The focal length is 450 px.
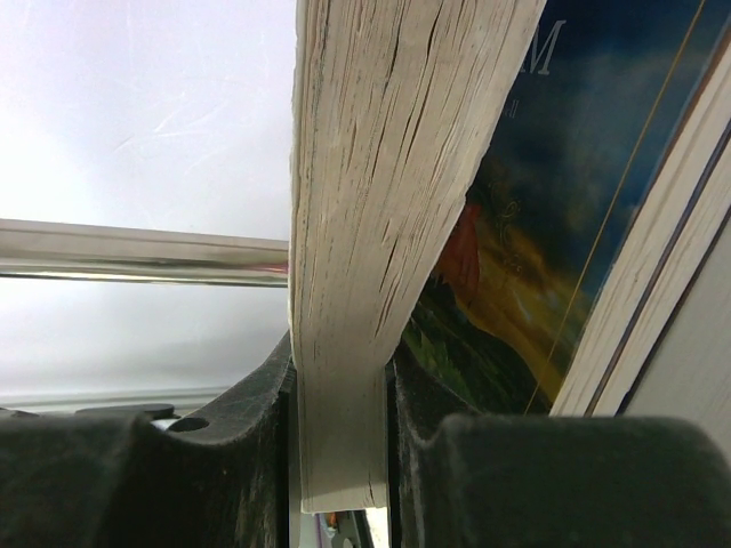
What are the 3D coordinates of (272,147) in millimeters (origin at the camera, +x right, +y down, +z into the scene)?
(-115, -154, 532)

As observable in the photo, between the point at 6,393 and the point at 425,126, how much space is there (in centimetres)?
87.4

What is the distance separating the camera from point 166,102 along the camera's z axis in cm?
47.0

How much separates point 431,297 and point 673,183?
96mm

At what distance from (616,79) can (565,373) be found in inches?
2.54

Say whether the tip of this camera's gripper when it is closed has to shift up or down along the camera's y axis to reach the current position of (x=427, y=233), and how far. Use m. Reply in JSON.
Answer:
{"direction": "up", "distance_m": 0.029}

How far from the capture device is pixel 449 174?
89 millimetres

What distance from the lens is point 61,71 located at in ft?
1.410

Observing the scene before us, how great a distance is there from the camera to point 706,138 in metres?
0.080

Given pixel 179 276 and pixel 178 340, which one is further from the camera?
pixel 178 340

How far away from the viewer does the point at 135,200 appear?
1.761ft

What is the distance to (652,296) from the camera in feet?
0.311

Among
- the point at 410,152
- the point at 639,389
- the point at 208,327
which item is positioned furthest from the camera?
the point at 208,327

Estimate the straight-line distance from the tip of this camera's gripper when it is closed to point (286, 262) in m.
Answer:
0.094

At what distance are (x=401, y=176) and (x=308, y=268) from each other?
27 mm

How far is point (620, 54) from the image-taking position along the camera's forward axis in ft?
0.304

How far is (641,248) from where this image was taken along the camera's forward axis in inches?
3.52

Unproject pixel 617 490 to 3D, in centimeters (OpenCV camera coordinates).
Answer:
(1.7, 1.4, 3.0)

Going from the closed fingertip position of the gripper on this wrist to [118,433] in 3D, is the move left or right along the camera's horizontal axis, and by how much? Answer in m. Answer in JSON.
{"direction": "left", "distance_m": 0.016}

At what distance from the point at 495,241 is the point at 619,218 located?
4.5cm

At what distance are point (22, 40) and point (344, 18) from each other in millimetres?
490

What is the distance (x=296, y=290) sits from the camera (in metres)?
0.095

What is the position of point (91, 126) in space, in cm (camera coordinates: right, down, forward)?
(-29.4, -16.0, 46.9)

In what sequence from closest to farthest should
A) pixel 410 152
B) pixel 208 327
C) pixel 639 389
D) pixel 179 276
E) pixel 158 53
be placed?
pixel 410 152 → pixel 639 389 → pixel 179 276 → pixel 158 53 → pixel 208 327

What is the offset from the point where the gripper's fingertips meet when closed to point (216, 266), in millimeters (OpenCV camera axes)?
(-69, -25, 69)

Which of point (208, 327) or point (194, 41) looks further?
point (208, 327)

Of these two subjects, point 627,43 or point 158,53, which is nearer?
point 627,43
